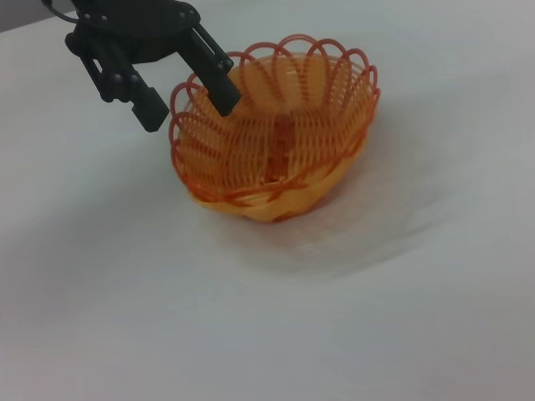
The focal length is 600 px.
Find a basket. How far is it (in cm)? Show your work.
Pixel: (264, 162)
Edge pixels: (172, 154), (375, 106)
Apparent size = sqrt((375 - 172)**2 + (154 - 106)**2) = 209 px
Actual size ~ 14.0 cm
Distance from the camera = focal length * actual size / apparent size = 600 * 14.0 / 209 = 40.2 cm
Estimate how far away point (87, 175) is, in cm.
44.6
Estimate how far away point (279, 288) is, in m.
0.32
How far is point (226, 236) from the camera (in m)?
0.36
